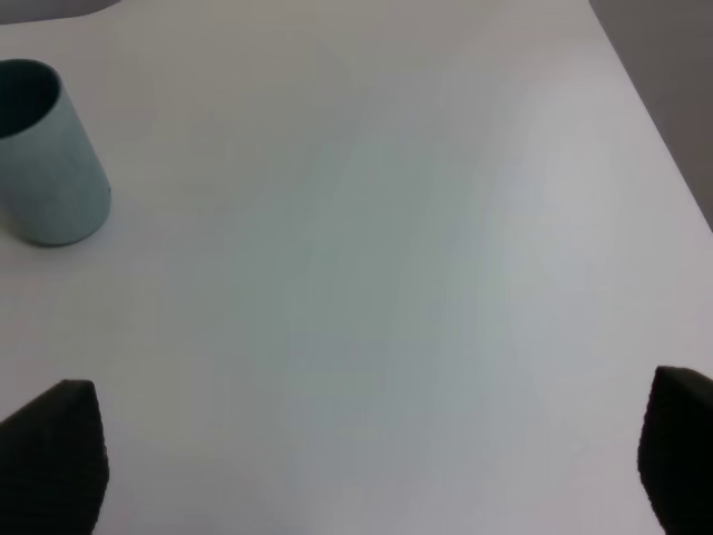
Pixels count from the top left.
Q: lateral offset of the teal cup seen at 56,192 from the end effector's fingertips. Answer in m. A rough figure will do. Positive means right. -0.18
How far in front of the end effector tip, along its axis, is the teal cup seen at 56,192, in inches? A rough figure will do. 11
